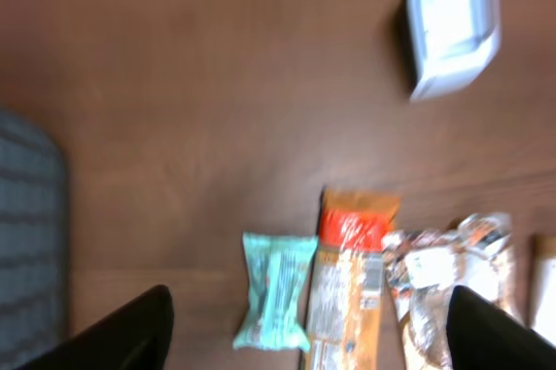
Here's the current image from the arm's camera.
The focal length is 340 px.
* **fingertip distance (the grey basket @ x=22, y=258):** 13 inches.
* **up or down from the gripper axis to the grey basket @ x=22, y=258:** Down.
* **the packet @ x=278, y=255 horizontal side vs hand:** Left.
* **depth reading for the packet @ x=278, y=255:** 15 inches.
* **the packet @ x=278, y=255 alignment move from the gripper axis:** 1 inch to the left / 6 inches down.
